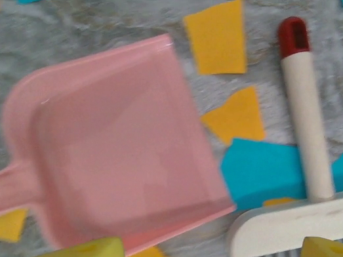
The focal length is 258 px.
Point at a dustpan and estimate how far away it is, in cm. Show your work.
Location: (114, 147)
Edge pixels: (59, 64), (131, 253)
Span in the image = √((131 − 59)² + (253 − 64)²) = 202 px
Real span ≈ 15.2 cm
Depth = focal length × real span / span in the image = 258 × 15.2 / 202 = 19.4 cm
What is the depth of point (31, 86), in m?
0.20
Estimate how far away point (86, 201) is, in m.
0.20
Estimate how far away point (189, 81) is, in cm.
20.8
